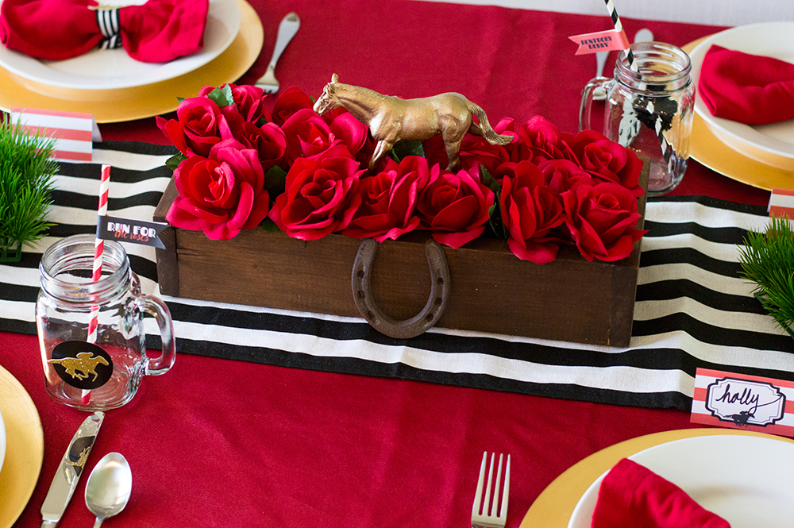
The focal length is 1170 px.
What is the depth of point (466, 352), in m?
1.008
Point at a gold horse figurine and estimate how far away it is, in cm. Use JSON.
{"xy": [410, 118], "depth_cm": 97.8}
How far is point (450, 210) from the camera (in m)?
0.954
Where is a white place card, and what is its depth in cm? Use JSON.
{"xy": [62, 131], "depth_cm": 117.9}
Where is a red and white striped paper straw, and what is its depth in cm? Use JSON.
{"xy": [98, 260], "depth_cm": 92.2}
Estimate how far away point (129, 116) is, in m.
1.221
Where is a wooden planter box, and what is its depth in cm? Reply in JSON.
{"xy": [408, 280], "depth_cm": 100.2}
